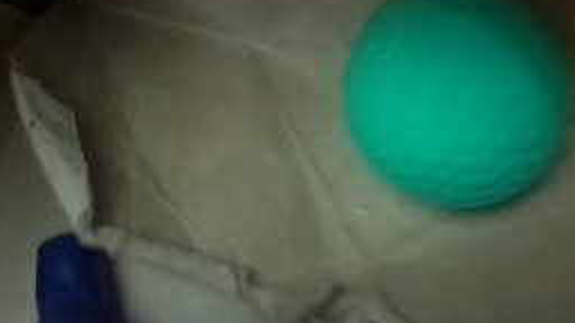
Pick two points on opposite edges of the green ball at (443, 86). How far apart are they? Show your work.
True span ≈ 4.0 cm
Endpoints: (355, 42), (564, 146)
Span in the image = √((564 - 355)² + (146 - 42)²) = 233 px
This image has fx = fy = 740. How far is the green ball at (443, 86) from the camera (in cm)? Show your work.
Depth = focal length · true span / span in the image = 740 · 4.0 / 233 = 12.7 cm
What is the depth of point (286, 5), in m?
0.15
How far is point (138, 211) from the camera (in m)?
0.13
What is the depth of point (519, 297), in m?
0.13
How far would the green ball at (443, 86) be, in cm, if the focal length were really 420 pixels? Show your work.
Depth = focal length · true span / span in the image = 420 · 4.0 / 233 = 7.2 cm
